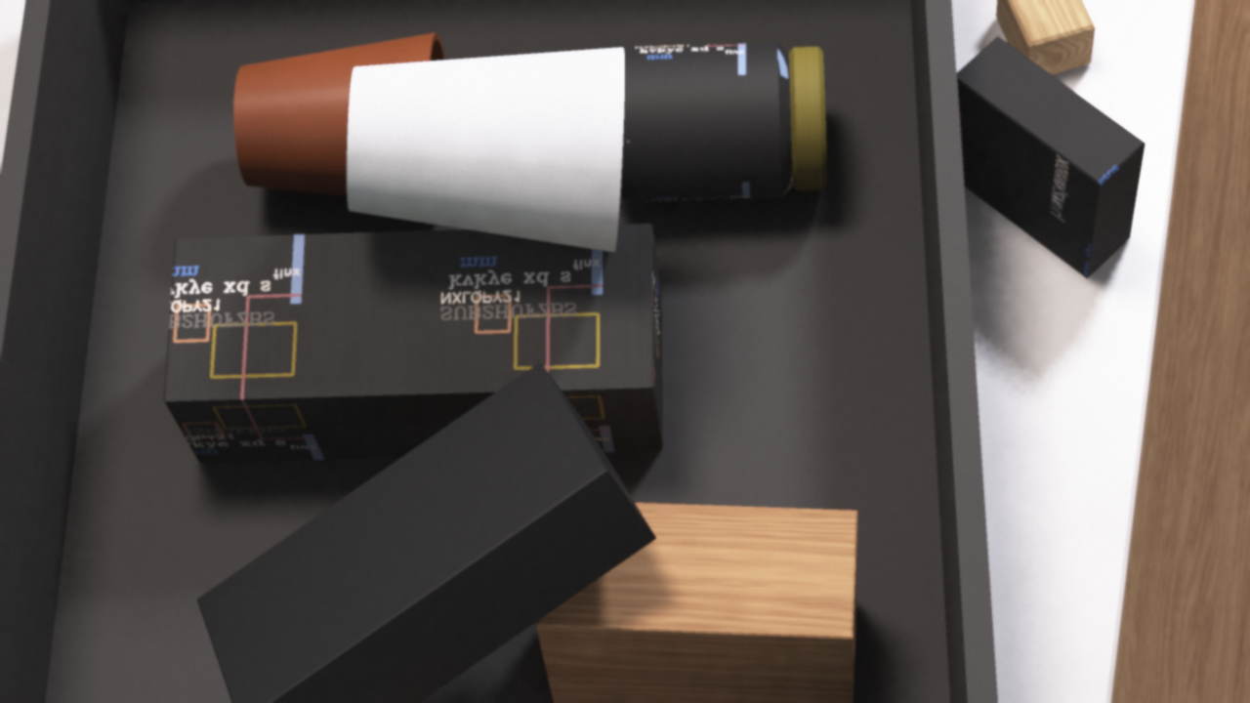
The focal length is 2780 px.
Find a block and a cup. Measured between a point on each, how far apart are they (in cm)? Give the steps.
Block: pixel (715, 612), depth ~ 107.3 cm
Cup: pixel (493, 144), depth ~ 111.1 cm
Gap in the image plane ~ 20.3 cm
Depth gap = 111.1 - 107.3 = 3.8 cm
Distance = sqrt(gap in the image plane**2 + depth gap**2) = sqrt(20.3**2 + 3.8**2) = 20.7 cm
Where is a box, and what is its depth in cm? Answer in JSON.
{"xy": [430, 559], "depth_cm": 104.3}
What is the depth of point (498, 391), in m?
1.10
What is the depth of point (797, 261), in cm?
125.2
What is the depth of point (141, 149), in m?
1.31
